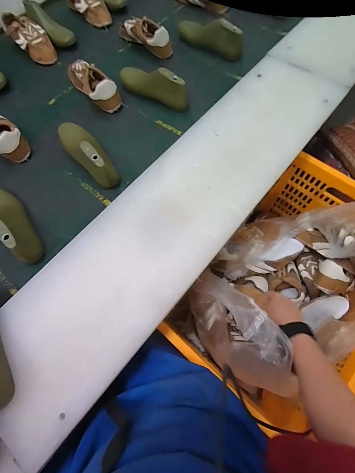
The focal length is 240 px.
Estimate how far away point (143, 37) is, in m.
0.720
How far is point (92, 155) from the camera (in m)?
0.539
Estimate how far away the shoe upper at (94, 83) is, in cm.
68.0
